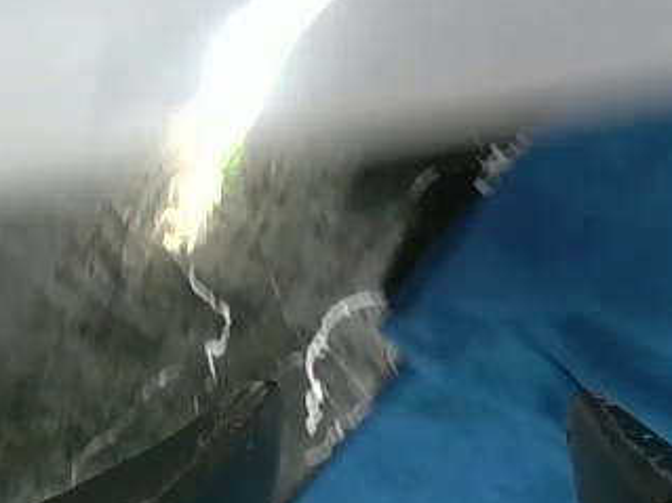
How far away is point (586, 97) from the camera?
143 mm

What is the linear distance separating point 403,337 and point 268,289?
3.0 cm

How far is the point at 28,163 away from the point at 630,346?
12.5 cm

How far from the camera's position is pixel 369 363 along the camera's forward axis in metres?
0.18

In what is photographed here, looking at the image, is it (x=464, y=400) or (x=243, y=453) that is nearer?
(x=243, y=453)

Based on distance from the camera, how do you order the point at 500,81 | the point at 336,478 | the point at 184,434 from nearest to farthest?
1. the point at 184,434
2. the point at 500,81
3. the point at 336,478

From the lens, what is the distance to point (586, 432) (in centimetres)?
14.0

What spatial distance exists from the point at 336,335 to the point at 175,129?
5.2cm

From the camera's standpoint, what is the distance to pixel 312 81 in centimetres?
15.0

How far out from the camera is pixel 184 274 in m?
0.17

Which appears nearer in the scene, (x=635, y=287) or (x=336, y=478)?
(x=635, y=287)

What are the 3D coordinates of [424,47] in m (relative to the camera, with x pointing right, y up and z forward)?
(0.016, 0.035, 0.144)

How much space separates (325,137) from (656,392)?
8.6cm

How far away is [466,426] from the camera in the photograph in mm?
177

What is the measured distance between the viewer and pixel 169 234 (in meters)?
0.17

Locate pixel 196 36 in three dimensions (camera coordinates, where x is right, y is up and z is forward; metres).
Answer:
(-0.024, 0.037, 0.150)

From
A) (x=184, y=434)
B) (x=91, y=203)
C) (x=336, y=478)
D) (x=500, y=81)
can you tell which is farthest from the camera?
(x=336, y=478)

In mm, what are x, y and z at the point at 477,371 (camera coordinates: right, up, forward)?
(30, -25, 170)

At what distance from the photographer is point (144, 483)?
99 mm

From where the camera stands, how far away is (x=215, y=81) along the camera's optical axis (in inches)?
6.03

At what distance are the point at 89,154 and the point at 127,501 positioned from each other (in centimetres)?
8.9

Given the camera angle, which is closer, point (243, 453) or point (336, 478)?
point (243, 453)

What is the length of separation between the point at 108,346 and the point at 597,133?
113 mm
